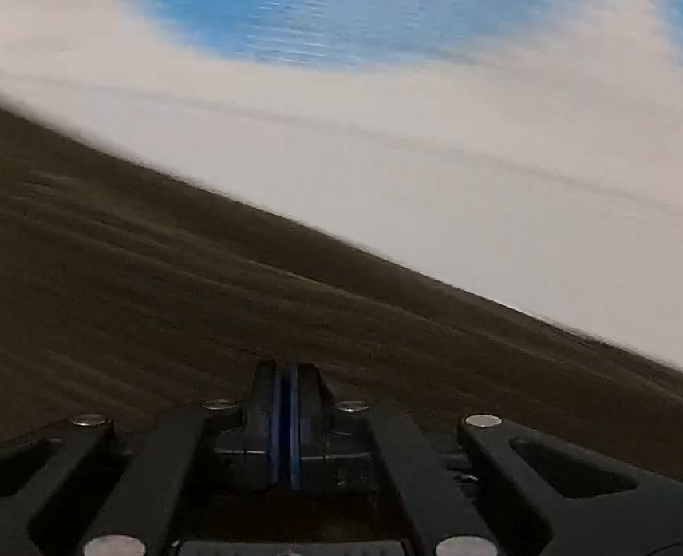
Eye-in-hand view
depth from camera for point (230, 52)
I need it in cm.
approx. 26 centimetres

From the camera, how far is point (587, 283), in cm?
approx. 20 centimetres

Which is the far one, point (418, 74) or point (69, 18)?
point (69, 18)

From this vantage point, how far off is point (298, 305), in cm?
approx. 17 centimetres

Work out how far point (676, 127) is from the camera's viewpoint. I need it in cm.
approx. 22 centimetres

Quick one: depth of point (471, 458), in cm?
approx. 9 centimetres

